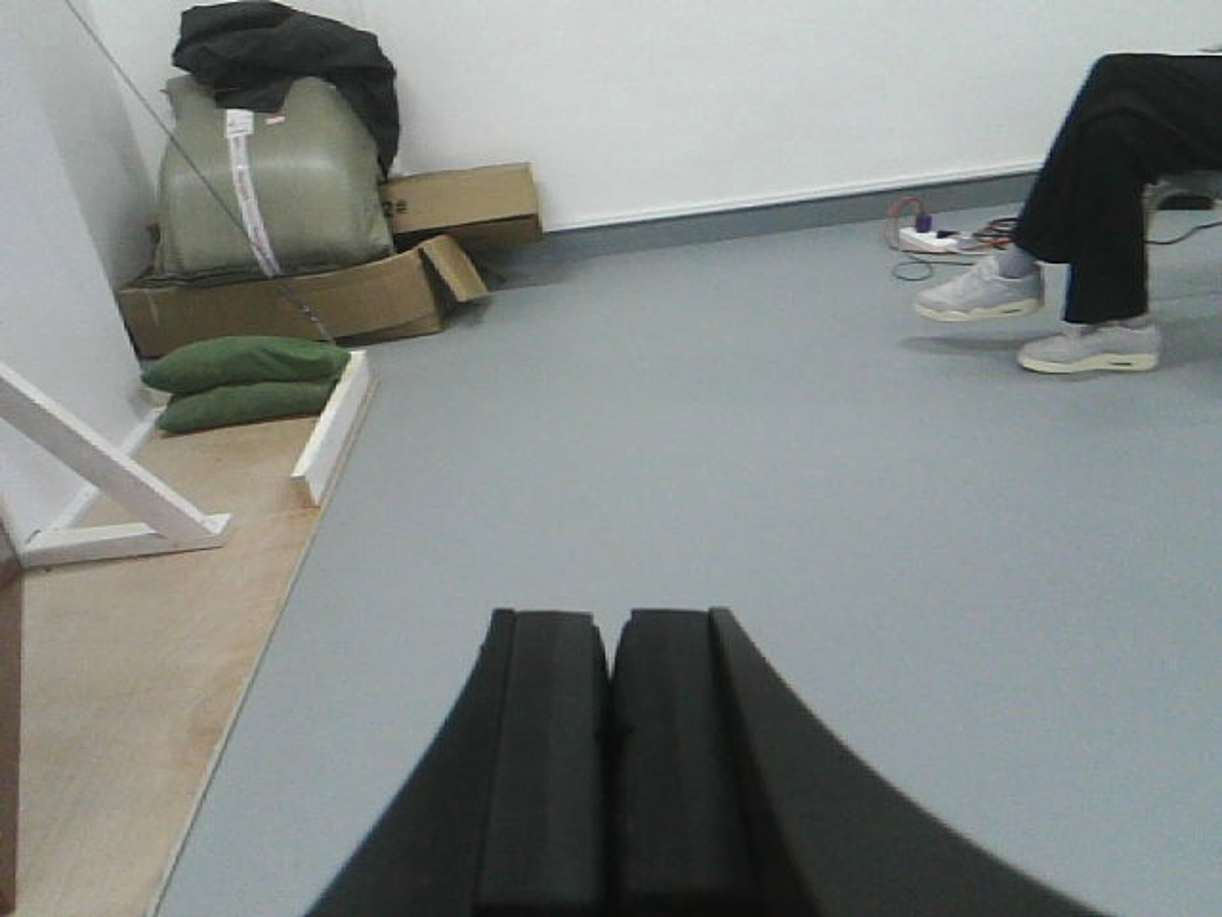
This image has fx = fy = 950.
How much is the width of the green sack at (243, 358)?
0.4 feet
How long would the green sack at (243, 358) be if I held it up to a ruler?
1.5 feet
